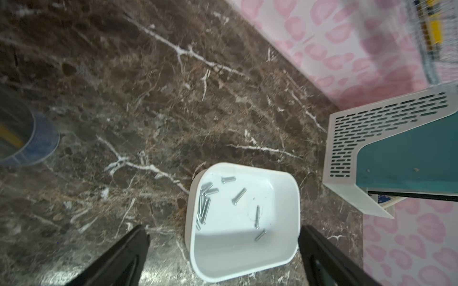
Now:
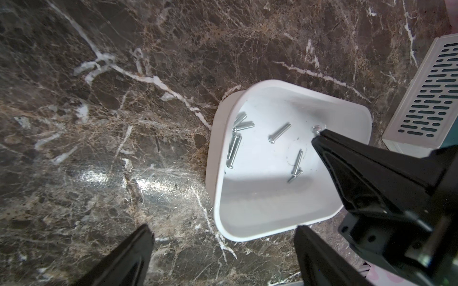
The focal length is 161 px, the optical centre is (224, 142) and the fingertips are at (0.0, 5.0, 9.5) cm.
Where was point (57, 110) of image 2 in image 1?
[90, 194]
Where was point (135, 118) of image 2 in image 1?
[137, 192]
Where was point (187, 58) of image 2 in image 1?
[170, 152]
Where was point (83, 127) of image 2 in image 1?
[103, 203]
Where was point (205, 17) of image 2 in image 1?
[180, 129]
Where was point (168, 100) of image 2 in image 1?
[159, 178]
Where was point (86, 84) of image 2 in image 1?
[109, 175]
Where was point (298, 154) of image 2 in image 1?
[257, 210]
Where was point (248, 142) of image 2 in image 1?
[216, 205]
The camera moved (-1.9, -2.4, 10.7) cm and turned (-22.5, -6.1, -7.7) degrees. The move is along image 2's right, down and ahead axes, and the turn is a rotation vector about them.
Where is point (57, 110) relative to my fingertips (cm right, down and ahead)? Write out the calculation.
In image 1: (90, 194)
Lens distortion: small
With the camera's turn undone = (90, 194) rotated by (22.5, 6.1, 7.7) degrees = (118, 112)
Parallax in x = 118 - 57 = 61 px
Pixels from centre = 118 - 224 = -106 px
Depth = (focal length × move right - pixels from centre × move ahead) / parallax = (161 × (-1.9) - (-106) × 10.7) / 61 = (-305.9 - (-1134.2)) / 61 = 828.3 / 61 = 13.6 cm
Right of the camera = (x - centre x) × depth / focal length = (57 - 224) × 13.6 / 161 = -14.1 cm
Down from the camera = (y - centre y) × depth / focal length = (110 - 142) × 13.6 / 161 = -2.7 cm
From the fingertips = (right, down, depth) - fingertips = (-14.1, -2.7, 13.6) - (0.0, 5.0, 9.5) = (-14.1, -7.7, 4.1) cm
Between the fingers? no
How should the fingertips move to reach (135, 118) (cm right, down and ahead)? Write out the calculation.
In image 1: (137, 192)
Lens distortion: small
With the camera's turn undone = (137, 192) rotated by (22.5, 6.1, 7.7) degrees = (159, 117)
Parallax in x = 159 - 135 = 24 px
Pixels from centre = 159 - 224 = -65 px
Depth = (focal length × move right - pixels from centre × move ahead) / parallax = (161 × (-1.9) - (-65) × 10.7) / 24 = (-305.9 - (-695.5)) / 24 = 389.6 / 24 = 16.2 cm
Right of the camera = (x - centre x) × depth / focal length = (135 - 224) × 16.2 / 161 = -9.0 cm
Down from the camera = (y - centre y) × depth / focal length = (118 - 142) × 16.2 / 161 = -2.4 cm
From the fingertips = (right, down, depth) - fingertips = (-9.0, -2.4, 16.2) - (0.0, 5.0, 9.5) = (-9.0, -7.4, 6.7) cm
Between the fingers? no
